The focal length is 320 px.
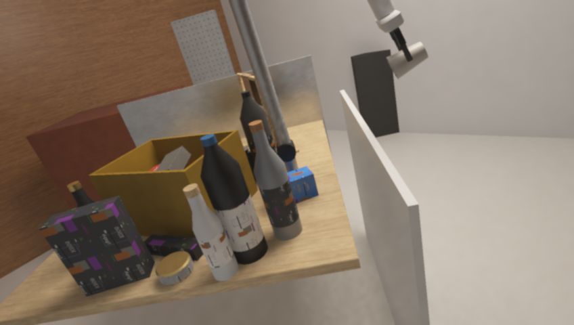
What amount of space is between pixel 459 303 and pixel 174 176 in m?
1.292

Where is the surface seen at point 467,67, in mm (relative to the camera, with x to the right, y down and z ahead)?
(1396, -736, 2463)

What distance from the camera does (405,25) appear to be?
8.526 feet

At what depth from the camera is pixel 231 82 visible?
1501mm

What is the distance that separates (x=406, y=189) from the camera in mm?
660

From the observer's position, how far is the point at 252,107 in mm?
1016

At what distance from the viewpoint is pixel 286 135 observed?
3.173 feet

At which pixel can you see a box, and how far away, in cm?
(173, 246), 82.4 cm

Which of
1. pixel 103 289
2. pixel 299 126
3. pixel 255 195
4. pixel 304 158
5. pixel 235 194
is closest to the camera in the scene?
pixel 235 194

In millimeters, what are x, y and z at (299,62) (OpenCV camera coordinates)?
(57, -457, 1456)

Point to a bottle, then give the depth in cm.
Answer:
(232, 202), 68.1 cm

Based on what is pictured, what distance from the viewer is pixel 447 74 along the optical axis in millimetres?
2573

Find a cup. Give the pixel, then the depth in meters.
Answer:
[402, 61], 0.893 meters

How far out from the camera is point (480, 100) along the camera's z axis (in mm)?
2512

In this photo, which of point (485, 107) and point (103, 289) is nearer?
point (103, 289)

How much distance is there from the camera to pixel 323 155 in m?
1.190

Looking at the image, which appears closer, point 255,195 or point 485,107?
point 255,195

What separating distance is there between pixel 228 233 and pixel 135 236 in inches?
9.86

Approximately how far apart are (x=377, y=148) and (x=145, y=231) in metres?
0.728

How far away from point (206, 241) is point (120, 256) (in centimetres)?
25.1
